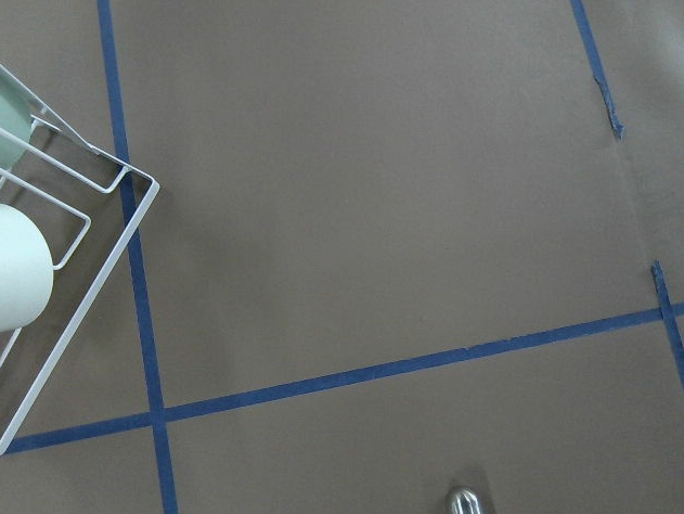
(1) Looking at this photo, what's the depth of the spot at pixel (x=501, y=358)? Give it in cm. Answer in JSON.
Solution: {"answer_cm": 38.7}
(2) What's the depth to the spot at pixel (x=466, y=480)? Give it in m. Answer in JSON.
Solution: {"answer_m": 0.371}
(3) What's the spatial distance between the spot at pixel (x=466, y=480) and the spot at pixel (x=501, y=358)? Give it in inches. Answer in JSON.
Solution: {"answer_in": 3.7}
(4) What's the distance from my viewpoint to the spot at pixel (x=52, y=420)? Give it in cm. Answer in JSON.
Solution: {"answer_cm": 36.1}
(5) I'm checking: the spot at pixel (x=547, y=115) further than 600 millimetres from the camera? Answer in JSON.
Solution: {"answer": false}
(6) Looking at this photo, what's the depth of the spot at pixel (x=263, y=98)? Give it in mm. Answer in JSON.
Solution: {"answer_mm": 411}
